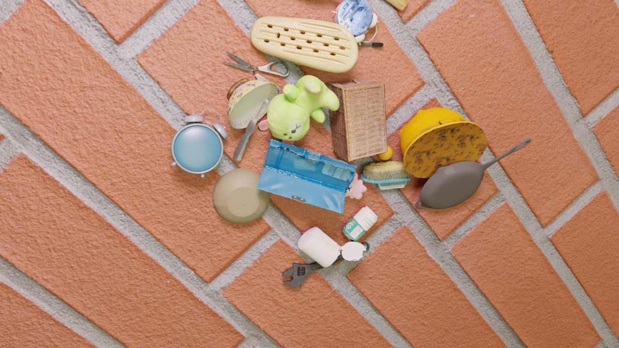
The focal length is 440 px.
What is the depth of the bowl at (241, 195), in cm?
115.2
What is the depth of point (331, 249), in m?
1.169
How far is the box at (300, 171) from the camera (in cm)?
110.7
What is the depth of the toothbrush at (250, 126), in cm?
109.2
